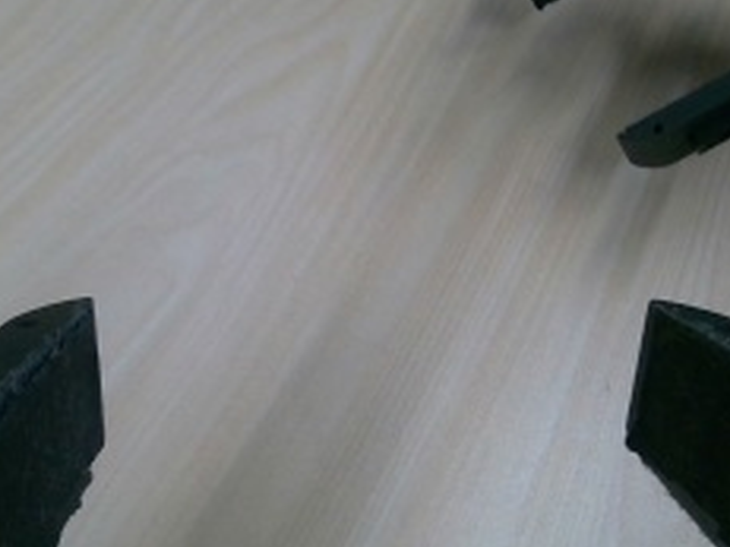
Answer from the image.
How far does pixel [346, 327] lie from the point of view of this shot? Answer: Looks like 21.5cm.
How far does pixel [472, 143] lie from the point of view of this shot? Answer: Looks like 26.6cm.
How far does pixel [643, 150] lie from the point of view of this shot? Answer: Looks like 23.0cm.
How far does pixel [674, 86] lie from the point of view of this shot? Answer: Looks like 30.7cm.
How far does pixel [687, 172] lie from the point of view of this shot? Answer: Looks like 28.3cm.
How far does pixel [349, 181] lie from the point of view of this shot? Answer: Looks like 24.4cm.
